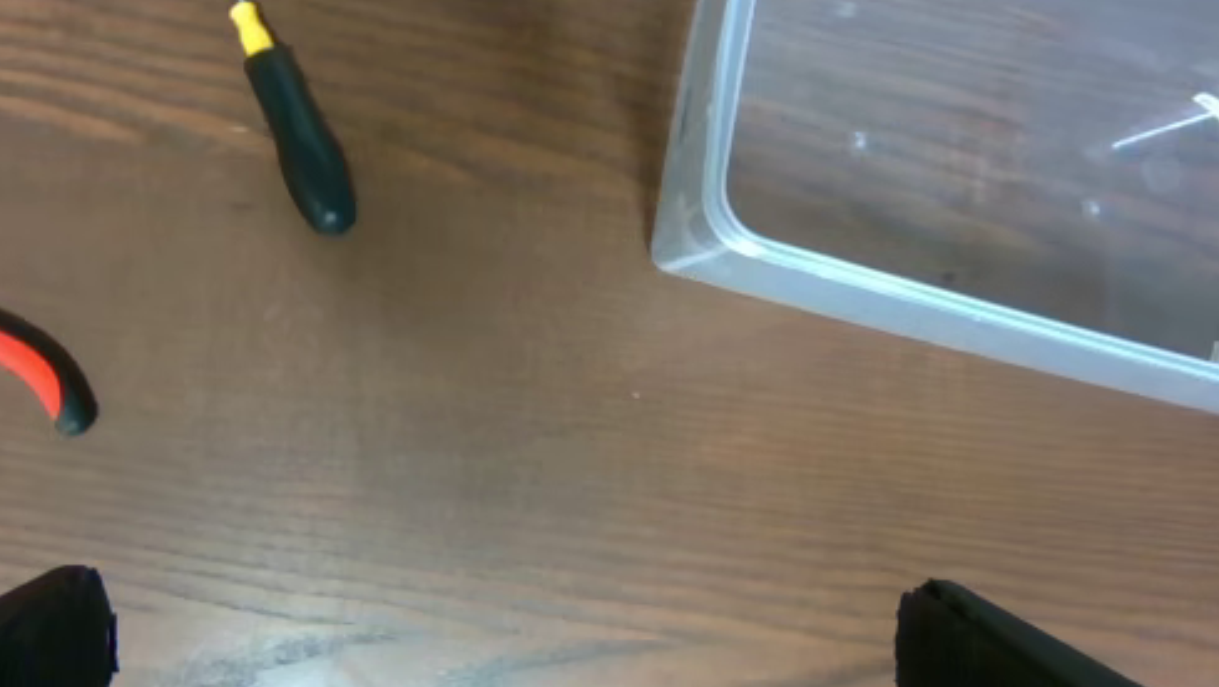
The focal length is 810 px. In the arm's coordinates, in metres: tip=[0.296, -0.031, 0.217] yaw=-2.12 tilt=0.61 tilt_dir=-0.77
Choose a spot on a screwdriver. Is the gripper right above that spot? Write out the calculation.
Screwdriver: pixel (312, 158)
Spot straight below the gripper: (416, 497)
Error right in the picture: about -0.044 m
Error up in the picture: about 0.130 m
Picture right, in the arm's axes = (cos(yaw), sin(yaw)) = (cos(-2.12), sin(-2.12)) = (-0.522, -0.853)
Picture up, in the arm's axes = (-sin(yaw), cos(yaw)) = (0.853, -0.522)
Move = error right * picture right + error up * picture up = -0.044 * (-0.522, -0.853) + 0.130 * (0.853, -0.522) = (0.134, -0.030) m
Goal = tip + move = (0.296, -0.031) + (0.134, -0.030) = (0.430, -0.061) m
Length of the move = sqrt(0.134^2 + (-0.030)^2) = 0.137 m
Lined up (within 0.02 m)? 0.137 >= 0.02, so no
